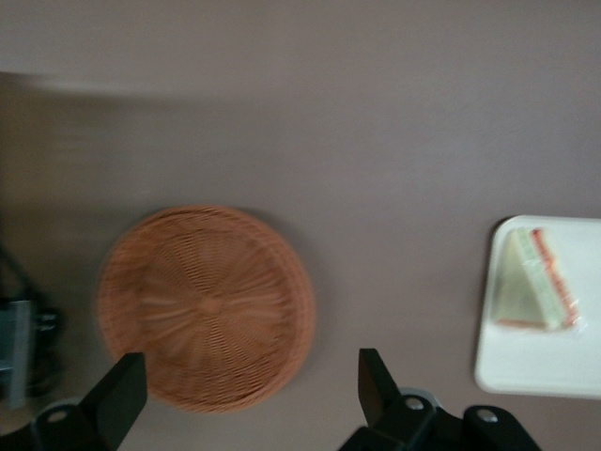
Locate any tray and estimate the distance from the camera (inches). <535, 371>, 21 inches
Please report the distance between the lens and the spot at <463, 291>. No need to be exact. 21 inches.
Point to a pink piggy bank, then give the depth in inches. Pink piggy bank not found.
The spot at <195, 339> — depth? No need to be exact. 21 inches.
